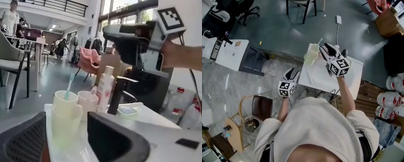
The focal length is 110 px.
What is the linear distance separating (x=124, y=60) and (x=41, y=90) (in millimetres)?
1572

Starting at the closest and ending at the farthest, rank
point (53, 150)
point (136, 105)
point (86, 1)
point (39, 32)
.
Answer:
point (53, 150) < point (136, 105) < point (39, 32) < point (86, 1)

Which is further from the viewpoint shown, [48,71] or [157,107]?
[48,71]

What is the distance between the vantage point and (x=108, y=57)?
2538mm

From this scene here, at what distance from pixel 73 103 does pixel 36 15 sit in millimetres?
7097

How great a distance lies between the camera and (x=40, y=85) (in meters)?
1.689

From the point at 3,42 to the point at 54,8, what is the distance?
5.690 m

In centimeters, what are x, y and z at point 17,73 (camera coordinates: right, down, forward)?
(-80.8, -4.8, 84.5)

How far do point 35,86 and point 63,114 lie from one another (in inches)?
54.60

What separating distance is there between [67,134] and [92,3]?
6858 mm

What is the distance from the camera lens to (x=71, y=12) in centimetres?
533.2

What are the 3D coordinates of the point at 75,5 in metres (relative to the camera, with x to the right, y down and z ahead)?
(-1.312, -4.535, 5.296)

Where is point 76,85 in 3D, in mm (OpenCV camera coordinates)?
(-506, 113, 2246)

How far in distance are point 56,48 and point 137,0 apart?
5071mm

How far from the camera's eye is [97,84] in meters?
2.799

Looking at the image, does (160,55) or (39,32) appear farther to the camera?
(39,32)

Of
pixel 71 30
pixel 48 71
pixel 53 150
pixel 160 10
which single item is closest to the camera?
pixel 160 10

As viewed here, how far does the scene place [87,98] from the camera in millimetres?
400

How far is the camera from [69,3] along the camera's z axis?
16.775 feet

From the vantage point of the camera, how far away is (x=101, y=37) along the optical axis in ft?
17.185

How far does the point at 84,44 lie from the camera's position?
5.907 meters

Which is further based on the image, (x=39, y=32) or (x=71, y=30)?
(x=71, y=30)

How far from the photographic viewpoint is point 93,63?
314.5 centimetres
